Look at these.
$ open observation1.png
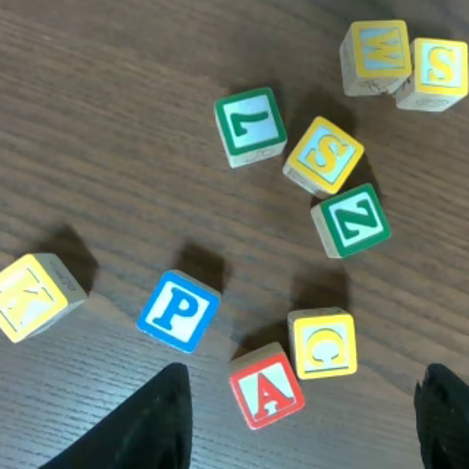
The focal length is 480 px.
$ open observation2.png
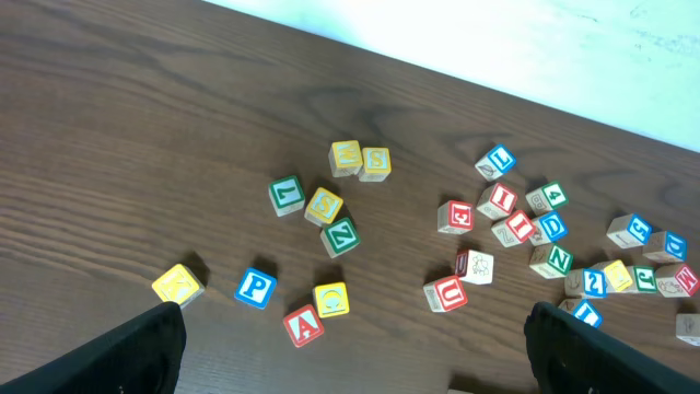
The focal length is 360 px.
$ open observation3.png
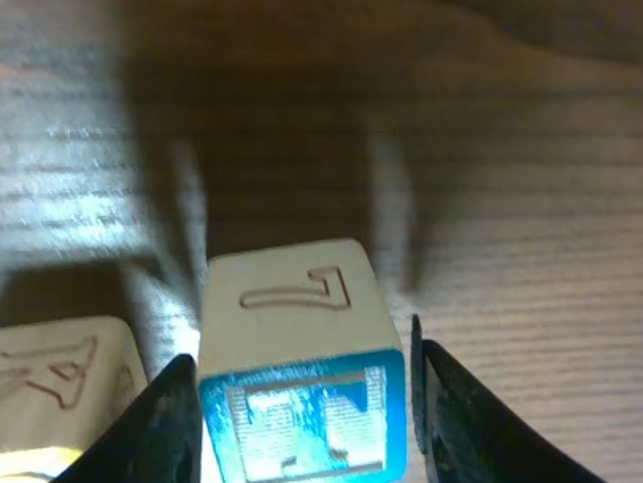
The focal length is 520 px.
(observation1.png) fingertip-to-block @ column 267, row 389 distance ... 14 centimeters
